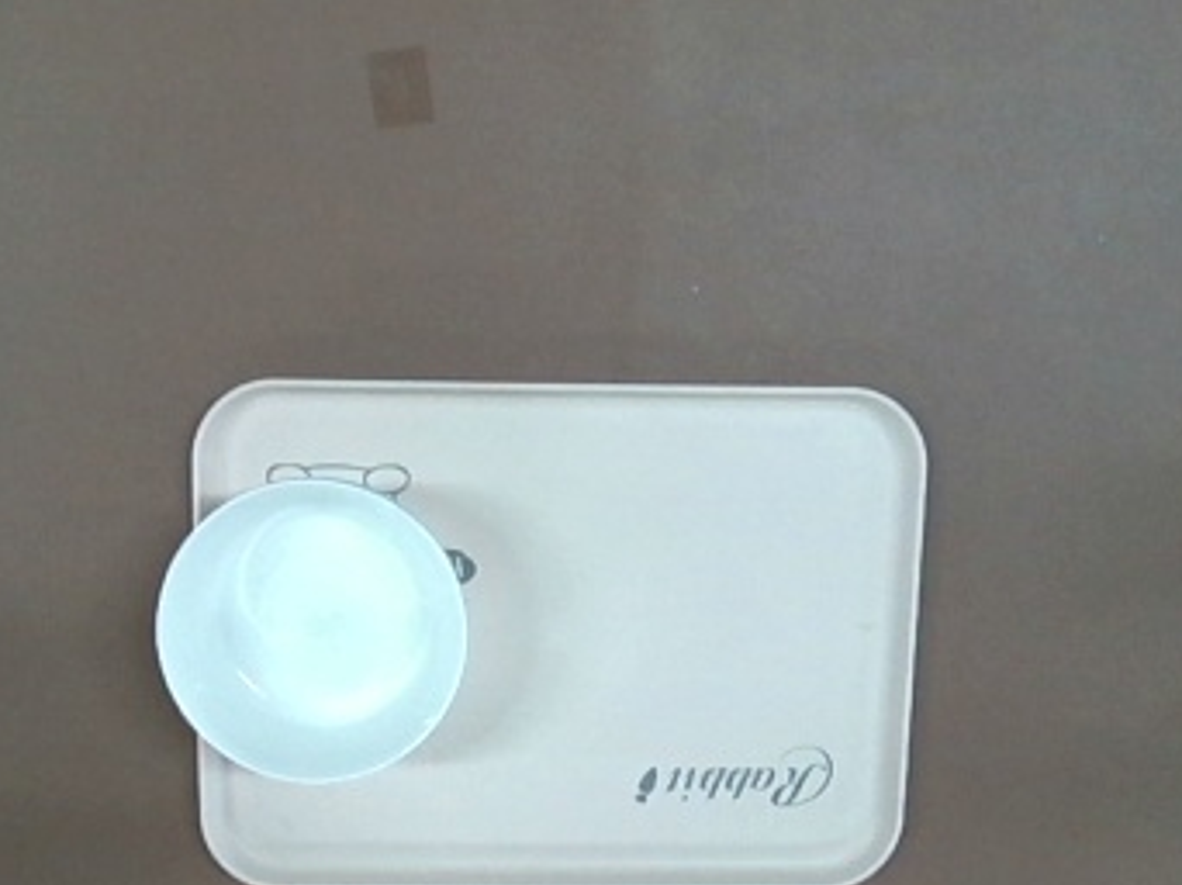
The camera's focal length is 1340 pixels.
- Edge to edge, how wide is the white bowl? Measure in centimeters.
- About 12.1 cm
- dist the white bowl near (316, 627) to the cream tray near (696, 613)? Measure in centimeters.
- About 16.2 cm
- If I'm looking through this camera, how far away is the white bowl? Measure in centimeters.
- About 55.2 cm
